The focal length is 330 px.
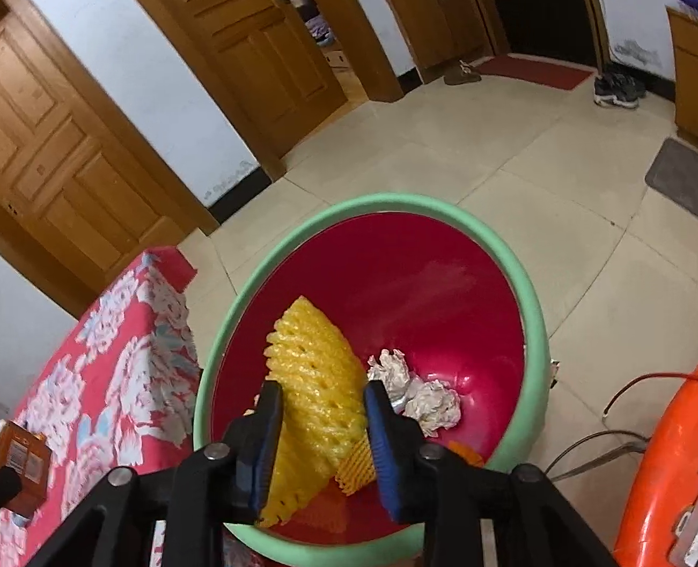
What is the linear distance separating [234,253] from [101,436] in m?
1.25

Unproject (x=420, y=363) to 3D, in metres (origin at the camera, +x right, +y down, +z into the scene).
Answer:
(0.086, 0.094, 0.380)

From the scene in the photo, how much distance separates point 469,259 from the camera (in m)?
0.21

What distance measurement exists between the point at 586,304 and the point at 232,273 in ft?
4.06

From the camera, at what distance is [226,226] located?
1591 millimetres

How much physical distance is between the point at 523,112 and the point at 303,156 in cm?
117.5

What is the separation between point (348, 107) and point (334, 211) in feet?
6.79

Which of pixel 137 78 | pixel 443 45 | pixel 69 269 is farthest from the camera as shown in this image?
pixel 443 45

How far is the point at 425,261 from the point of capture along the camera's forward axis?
0.26 meters

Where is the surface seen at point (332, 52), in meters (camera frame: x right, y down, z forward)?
(-0.097, -2.195, 2.569)

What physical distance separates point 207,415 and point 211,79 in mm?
1550

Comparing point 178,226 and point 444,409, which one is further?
point 178,226

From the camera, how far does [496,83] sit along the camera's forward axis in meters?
1.49

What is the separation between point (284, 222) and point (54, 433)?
1.21m

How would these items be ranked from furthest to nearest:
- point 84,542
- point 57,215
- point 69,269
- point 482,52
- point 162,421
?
point 482,52
point 69,269
point 57,215
point 162,421
point 84,542

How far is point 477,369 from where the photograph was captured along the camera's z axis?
0.35m

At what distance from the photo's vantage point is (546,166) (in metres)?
0.95

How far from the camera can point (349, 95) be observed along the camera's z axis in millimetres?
2128

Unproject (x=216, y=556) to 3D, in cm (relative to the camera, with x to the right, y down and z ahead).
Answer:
(-2.4, 5.1, 4.2)

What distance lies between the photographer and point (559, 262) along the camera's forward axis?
727 mm

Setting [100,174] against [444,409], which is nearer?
[444,409]

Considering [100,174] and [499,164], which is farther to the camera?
[100,174]

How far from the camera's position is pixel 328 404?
108 mm
